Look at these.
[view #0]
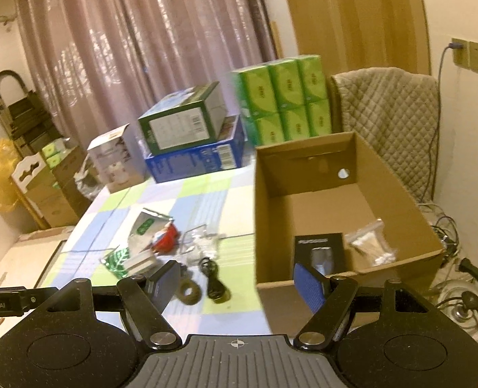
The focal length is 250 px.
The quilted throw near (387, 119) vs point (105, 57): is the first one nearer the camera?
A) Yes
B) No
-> A)
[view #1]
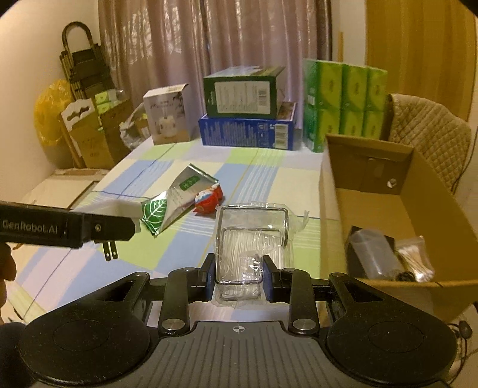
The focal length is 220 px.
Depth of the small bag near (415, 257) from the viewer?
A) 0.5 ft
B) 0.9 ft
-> B)
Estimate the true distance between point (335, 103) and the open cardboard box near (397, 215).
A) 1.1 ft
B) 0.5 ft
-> A)
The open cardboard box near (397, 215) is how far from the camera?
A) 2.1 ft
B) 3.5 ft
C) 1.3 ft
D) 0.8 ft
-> C)
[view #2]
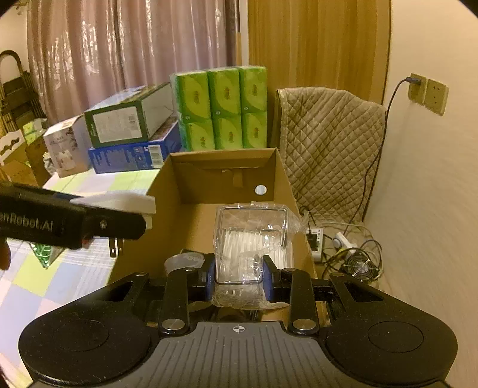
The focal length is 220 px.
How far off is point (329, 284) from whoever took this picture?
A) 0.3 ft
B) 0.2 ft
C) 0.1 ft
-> A)
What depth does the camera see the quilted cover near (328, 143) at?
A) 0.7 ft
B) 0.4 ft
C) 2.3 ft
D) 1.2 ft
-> C)
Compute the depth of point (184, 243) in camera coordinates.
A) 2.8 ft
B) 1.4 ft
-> B)
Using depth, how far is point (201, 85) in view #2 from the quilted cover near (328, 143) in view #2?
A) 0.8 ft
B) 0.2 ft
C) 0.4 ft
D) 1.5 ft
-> D)
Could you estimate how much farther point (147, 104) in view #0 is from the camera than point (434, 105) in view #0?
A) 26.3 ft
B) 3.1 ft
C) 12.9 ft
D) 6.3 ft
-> B)
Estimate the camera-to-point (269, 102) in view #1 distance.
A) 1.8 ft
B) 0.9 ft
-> A)
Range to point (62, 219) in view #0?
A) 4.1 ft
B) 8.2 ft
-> A)
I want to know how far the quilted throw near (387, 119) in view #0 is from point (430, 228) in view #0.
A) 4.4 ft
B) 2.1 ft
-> B)
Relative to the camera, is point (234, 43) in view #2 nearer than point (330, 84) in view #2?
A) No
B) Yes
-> A)
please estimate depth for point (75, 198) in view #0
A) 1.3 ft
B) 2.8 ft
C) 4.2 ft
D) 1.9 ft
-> C)
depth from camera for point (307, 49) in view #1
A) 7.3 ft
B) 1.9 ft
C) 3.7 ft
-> C)
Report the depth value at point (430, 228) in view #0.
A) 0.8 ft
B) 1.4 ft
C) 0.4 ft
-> A)
